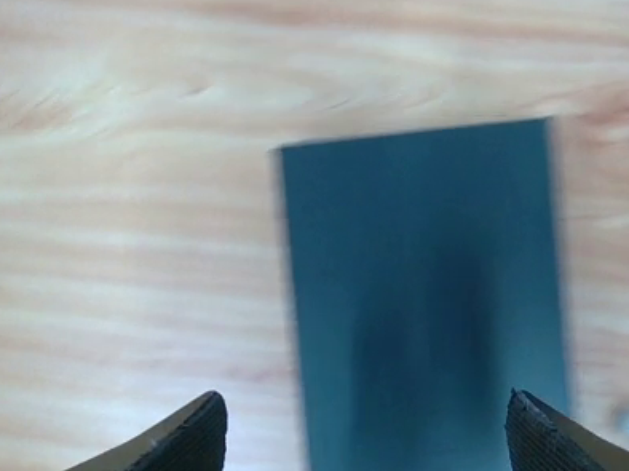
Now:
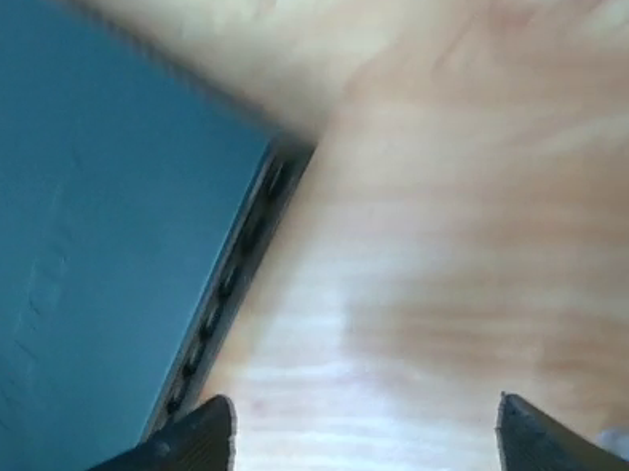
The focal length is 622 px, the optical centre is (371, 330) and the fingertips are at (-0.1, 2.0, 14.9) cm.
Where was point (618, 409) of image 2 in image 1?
[623, 396]
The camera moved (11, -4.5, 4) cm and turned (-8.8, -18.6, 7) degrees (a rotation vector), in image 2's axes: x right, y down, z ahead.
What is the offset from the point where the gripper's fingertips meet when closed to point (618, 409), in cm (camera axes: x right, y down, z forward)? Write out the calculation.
Same point in image 1: (623, 396)
Lens distortion: small
With the camera's turn undone = (623, 396) rotated by (8.8, 18.6, -7) degrees = (906, 251)
Disparity in x = 906 - 618 = 288 px
Pixels from centre = 906 - 371 = 535 px
Depth = (focal length * move right - pixels from centre * move ahead) / disparity = (622 * 11 - 535 * 4) / 288 = (6842 - 2140) / 288 = 4702 / 288 = 16.3 cm
Right of the camera = (x - centre x) * depth / focal length = (618 - 371) * 16.3 / 622 = 6.5 cm
Down from the camera = (y - centre y) * depth / focal length = (409 - 330) * 16.3 / 622 = 2.1 cm
From the fingertips = (right, down, depth) - fingertips = (6.5, 2.1, 16.3) - (-0.1, 2.0, 14.9) = (6.6, 0.1, 1.4) cm
Between the fingers? no
